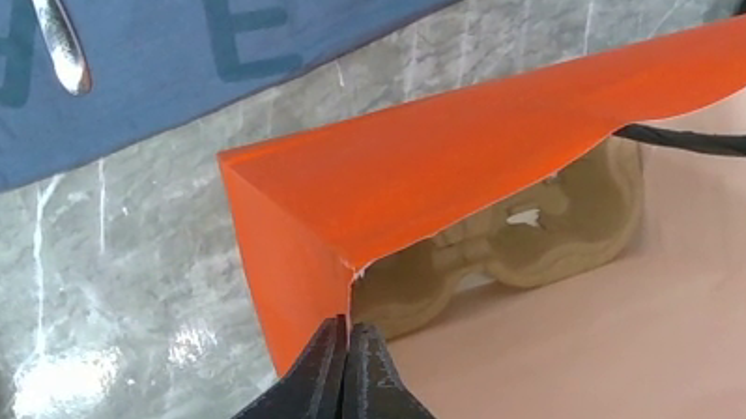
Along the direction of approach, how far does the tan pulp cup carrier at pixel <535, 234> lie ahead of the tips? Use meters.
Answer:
0.15 meters
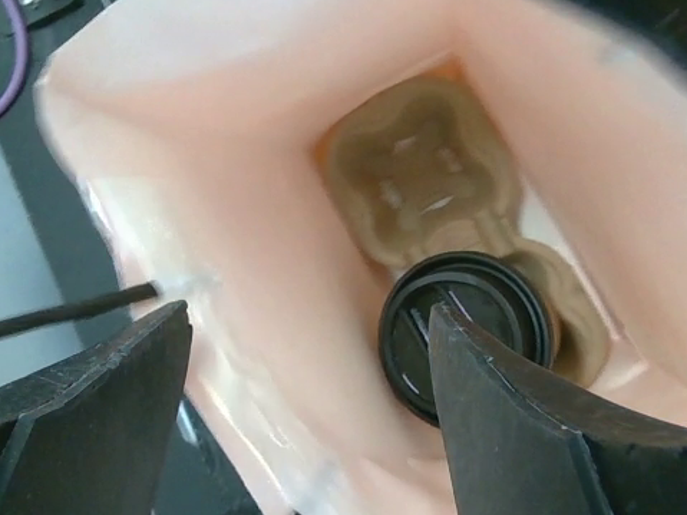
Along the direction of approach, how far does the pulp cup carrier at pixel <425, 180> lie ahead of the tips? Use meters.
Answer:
0.18 meters
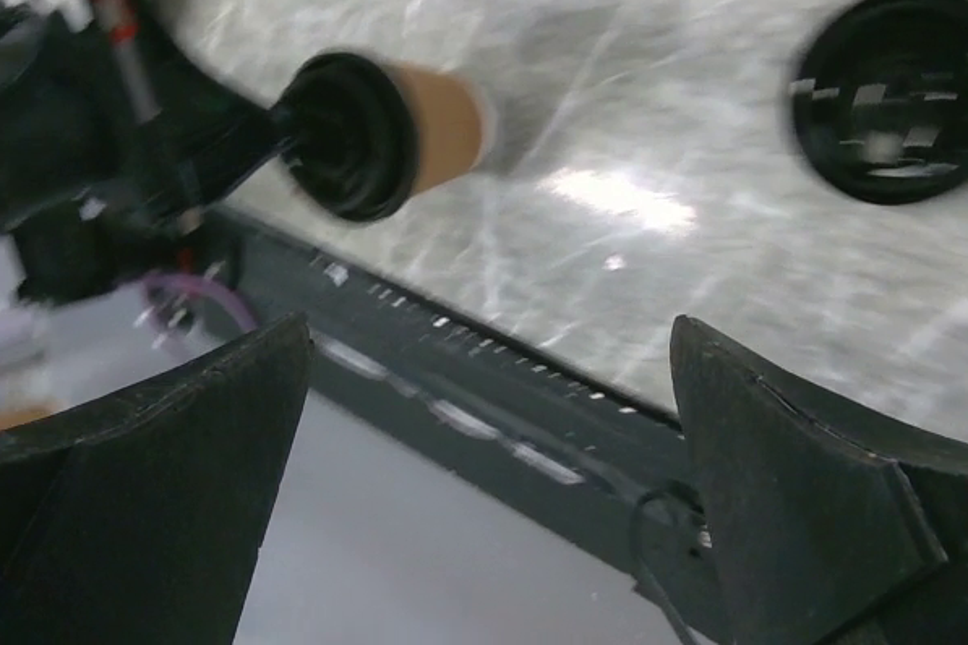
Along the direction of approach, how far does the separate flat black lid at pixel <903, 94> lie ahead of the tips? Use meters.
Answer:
0.14 meters
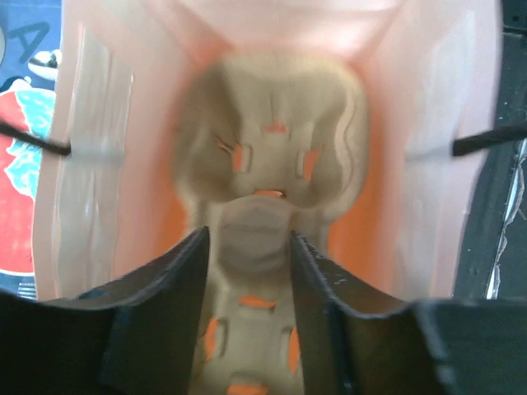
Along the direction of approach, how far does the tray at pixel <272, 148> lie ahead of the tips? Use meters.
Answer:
0.08 meters
